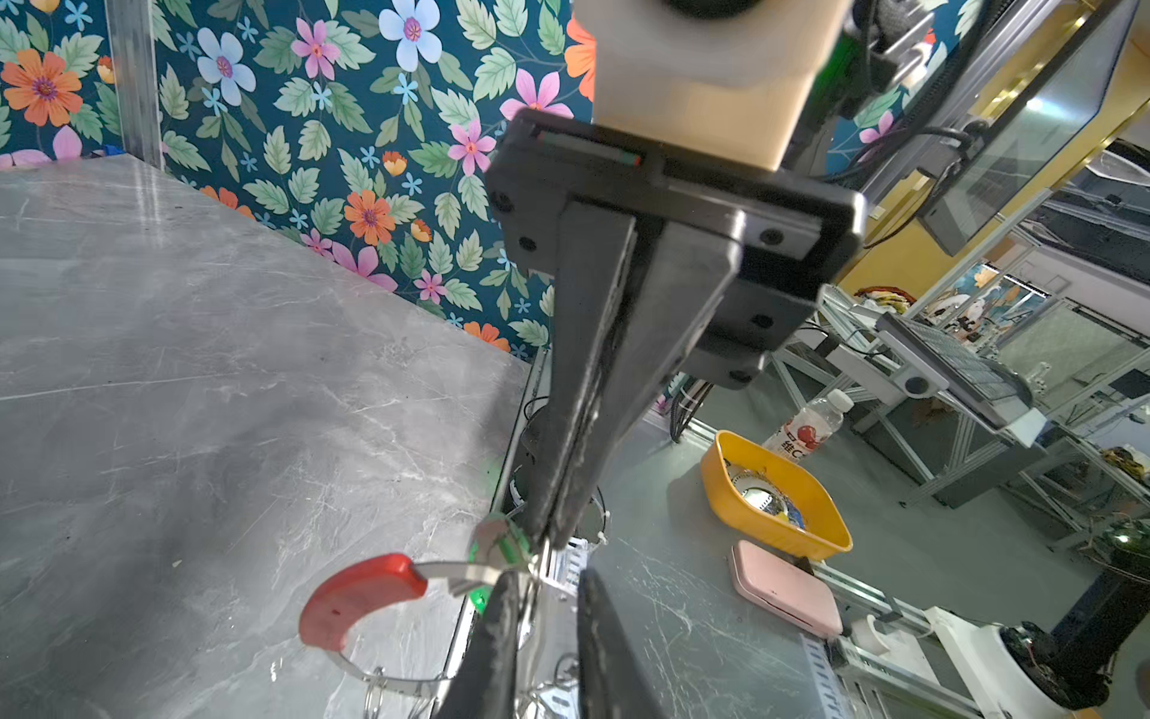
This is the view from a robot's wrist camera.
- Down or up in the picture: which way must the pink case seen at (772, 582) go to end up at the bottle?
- Up.
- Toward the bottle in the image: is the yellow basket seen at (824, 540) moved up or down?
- Up.
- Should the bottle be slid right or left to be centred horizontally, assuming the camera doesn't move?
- Left.
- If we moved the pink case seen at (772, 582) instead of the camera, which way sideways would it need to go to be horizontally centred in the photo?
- Left.
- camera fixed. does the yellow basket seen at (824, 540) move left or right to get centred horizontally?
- Left.
